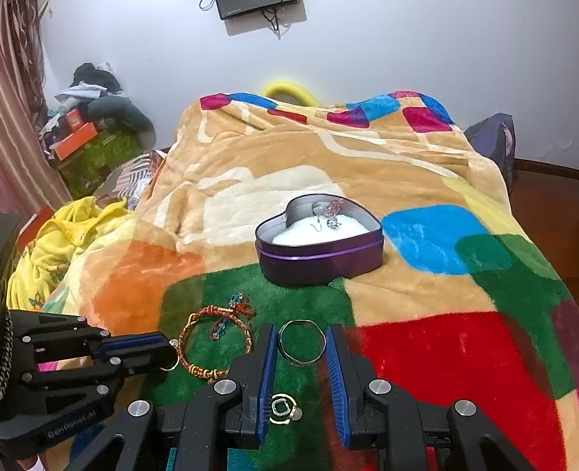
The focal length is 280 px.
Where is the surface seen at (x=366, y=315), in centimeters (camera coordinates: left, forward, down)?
(-5.2, 17.9, 5.3)

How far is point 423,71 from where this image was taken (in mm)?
1134

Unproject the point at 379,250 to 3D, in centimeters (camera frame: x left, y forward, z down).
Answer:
(-6.9, 21.0, 1.1)

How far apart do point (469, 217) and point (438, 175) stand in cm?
9.6

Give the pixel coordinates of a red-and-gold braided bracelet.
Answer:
(214, 345)

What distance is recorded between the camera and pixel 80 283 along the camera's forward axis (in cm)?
22.2

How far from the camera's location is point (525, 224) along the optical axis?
96.3cm

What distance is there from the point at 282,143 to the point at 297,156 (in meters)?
0.043

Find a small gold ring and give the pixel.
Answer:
(283, 410)

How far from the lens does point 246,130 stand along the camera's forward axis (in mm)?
654

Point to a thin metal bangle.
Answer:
(301, 341)

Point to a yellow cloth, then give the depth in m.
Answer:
[60,245], 0.535 m

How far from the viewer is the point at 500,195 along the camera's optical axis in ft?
1.309

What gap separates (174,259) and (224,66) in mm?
1444

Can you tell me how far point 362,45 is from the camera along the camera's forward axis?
1.132 meters

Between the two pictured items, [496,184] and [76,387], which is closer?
[76,387]

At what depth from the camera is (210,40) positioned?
4.034 feet

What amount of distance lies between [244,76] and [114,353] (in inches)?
60.83

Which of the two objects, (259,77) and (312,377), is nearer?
(312,377)

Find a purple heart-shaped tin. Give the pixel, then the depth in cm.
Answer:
(319,259), 20.1 cm

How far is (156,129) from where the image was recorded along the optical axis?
5.431 ft

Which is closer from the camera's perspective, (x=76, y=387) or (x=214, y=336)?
(x=76, y=387)
